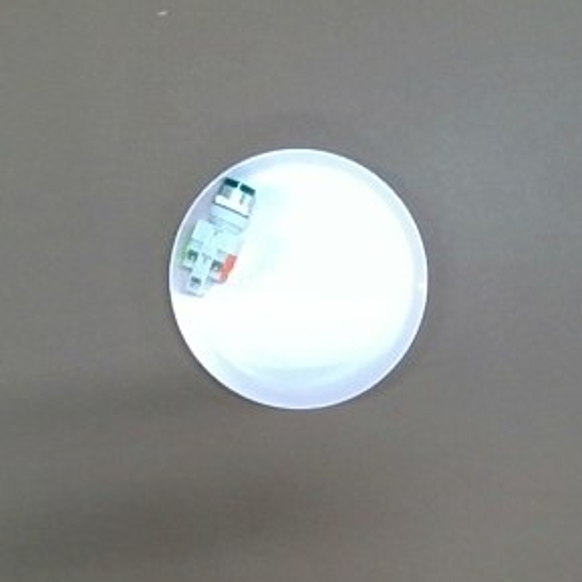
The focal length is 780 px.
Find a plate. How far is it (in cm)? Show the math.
Pixel: (327, 313)
Opposite edges: (168, 279), (427, 279)
Size in the image = 427 - 168 = 259 px
Physical size ≈ 18.6 cm
Depth = focal length * physical size / size in the image = 780 * 18.6 / 259 = 56.0 cm
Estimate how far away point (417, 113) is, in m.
0.558
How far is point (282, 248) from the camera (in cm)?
57.1
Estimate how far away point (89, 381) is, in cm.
58.4
